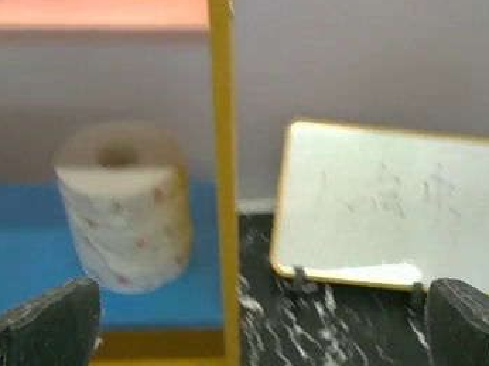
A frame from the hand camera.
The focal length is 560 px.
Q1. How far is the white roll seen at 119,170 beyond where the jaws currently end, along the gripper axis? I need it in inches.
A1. 9.6 inches

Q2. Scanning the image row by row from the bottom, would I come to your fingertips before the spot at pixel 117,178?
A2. yes

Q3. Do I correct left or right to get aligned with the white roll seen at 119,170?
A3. left

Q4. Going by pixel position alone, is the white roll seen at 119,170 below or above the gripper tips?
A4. above

